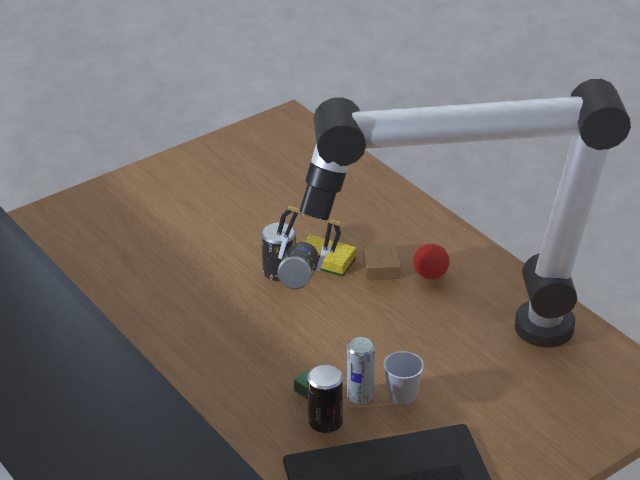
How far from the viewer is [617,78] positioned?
488.3 centimetres

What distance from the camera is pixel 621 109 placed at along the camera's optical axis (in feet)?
8.082

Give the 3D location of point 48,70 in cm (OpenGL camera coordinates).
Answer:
(-98.1, 61.2, -496.5)

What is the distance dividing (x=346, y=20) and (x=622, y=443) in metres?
2.973

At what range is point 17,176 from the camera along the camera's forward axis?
4.428 metres

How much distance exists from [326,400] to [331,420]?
54mm

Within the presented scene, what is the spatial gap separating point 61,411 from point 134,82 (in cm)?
227.4

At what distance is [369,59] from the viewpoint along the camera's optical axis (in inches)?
197.10

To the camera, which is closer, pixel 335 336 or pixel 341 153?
pixel 341 153

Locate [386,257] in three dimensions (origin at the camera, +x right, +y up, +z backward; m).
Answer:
(0.144, -0.038, -2.975)

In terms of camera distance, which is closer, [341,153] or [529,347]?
[341,153]

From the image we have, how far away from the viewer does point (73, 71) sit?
195.17 inches

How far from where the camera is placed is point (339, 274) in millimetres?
2976

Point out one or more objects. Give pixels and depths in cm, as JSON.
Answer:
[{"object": "can", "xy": [325, 399], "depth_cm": 254.2}]

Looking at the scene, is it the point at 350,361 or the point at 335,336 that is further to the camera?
the point at 335,336

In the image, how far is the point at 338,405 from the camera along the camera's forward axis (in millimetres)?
2566

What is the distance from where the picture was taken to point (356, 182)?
3261 millimetres

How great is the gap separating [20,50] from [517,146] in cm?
188.3
